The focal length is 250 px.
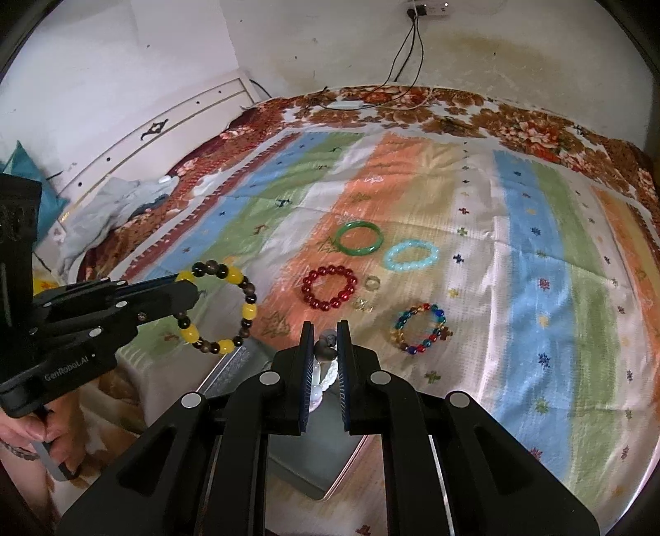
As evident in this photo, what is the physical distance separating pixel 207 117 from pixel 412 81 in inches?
35.96

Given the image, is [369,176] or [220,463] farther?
[369,176]

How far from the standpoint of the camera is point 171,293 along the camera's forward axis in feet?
0.416

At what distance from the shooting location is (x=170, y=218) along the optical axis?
0.555 m

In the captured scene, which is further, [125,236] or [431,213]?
[125,236]

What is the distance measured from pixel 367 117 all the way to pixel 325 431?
2.995ft

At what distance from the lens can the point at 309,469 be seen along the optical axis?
183 millimetres

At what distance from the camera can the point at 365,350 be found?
0.325ft

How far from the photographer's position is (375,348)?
26.4 centimetres

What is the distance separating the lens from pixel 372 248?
36.7 centimetres

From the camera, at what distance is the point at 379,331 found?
10.97 inches

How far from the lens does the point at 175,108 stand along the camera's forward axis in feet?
2.573

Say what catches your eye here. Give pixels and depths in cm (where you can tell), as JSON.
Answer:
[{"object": "red bead bracelet", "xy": [307, 284]}, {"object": "striped bedspread", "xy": [536, 256], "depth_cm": 29.5}, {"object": "turquoise bracelet", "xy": [406, 268]}, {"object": "multicoloured bracelet", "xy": [416, 347]}, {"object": "green bangle", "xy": [357, 250]}, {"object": "yellow-and-dark bead bracelet", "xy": [248, 311]}]

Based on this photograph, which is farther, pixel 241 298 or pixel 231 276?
pixel 241 298

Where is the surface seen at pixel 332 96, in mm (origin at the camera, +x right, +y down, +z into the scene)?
(14, -764, 926)

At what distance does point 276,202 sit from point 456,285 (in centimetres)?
36.9

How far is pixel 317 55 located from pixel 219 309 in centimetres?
115.5

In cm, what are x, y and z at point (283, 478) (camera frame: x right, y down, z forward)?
(-4.4, 19.7, 17.8)
